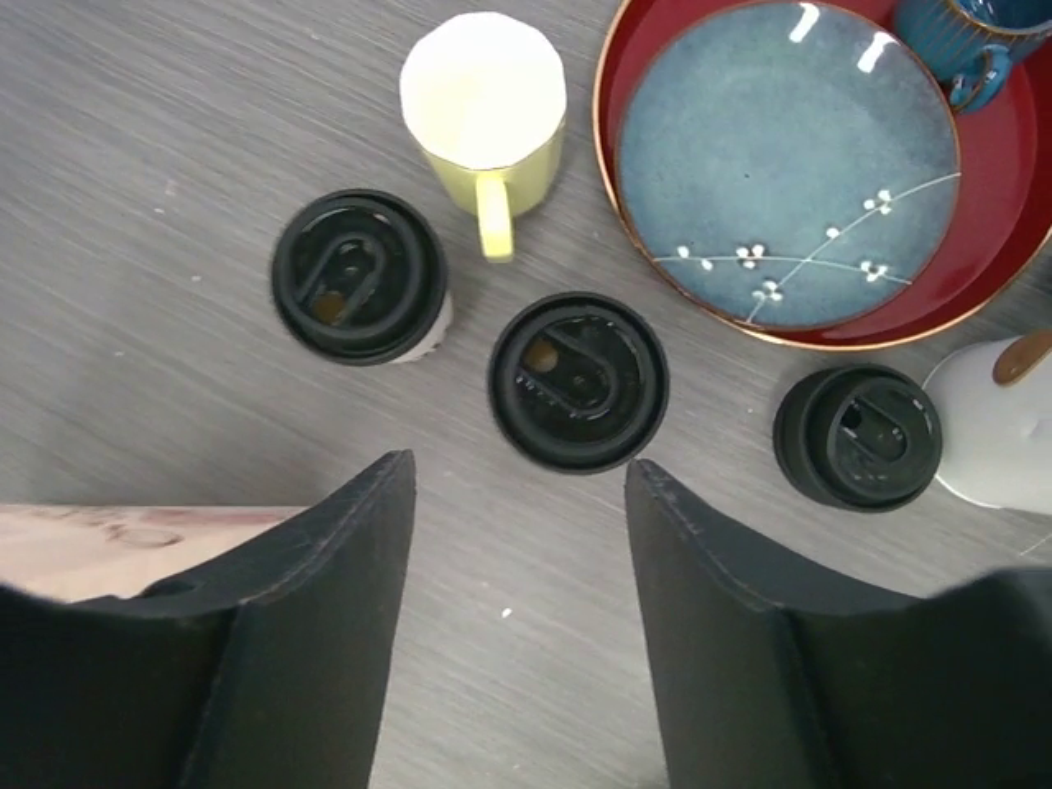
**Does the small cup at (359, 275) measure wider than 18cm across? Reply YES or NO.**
NO.

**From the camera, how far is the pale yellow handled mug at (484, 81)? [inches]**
It's 13in away.

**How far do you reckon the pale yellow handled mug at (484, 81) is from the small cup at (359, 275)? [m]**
Roughly 0.12m.

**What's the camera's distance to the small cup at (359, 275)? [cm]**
Estimated at 31cm.

